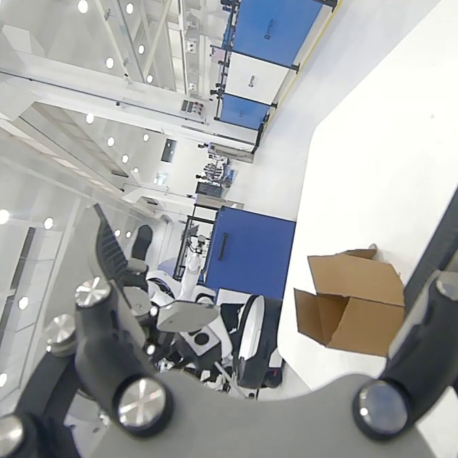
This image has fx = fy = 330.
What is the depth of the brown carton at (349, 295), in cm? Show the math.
Physical size ~ 11.7 cm
Opposite edges: (349, 252), (349, 352)
Size in the image = 352 - 252 = 100 px
Depth = focal length * physical size / size in the image = 330 * 11.7 / 100 = 38.6 cm
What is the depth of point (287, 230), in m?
1.74
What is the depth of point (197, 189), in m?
6.36
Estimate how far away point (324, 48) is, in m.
4.15
